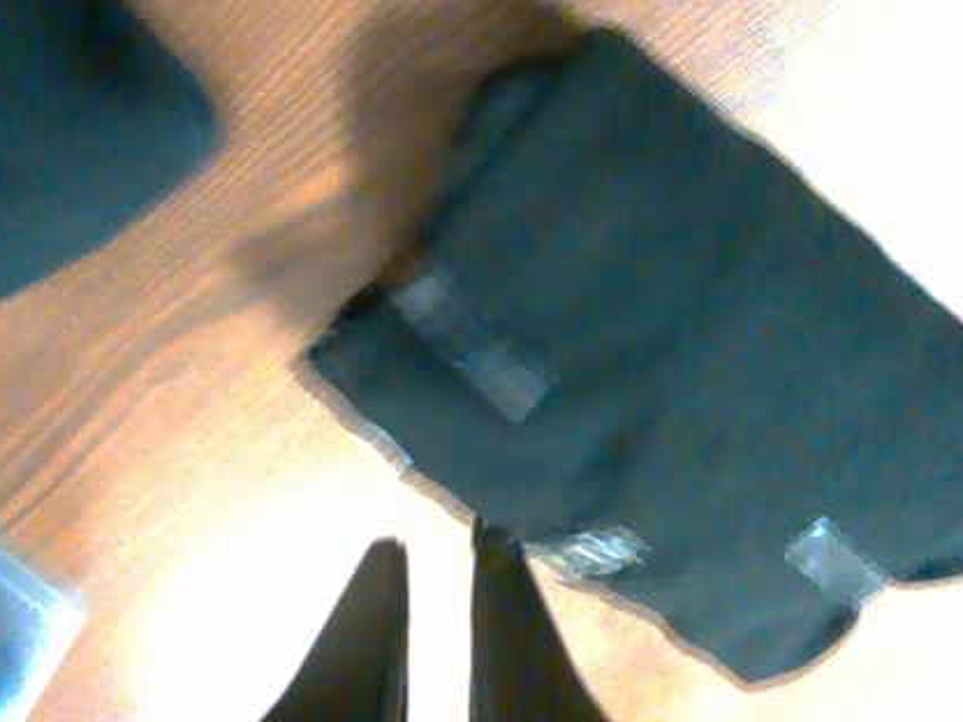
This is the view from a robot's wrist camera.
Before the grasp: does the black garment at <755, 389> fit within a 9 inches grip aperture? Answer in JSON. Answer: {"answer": true}
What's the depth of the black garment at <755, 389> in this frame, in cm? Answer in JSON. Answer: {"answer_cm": 18.4}
